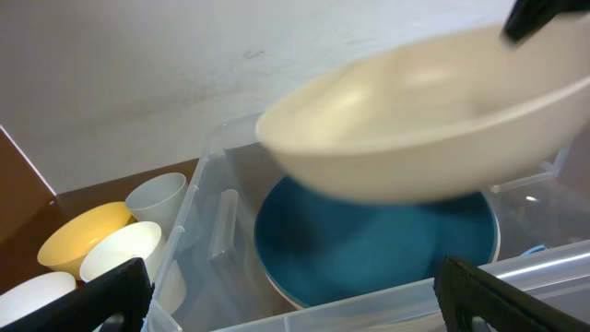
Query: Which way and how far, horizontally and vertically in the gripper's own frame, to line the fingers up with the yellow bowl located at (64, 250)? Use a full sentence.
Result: It's 31.4 centimeters to the left and 20.6 centimeters down in the gripper's frame.
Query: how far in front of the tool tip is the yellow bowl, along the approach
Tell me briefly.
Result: Approx. 23.9 centimeters.
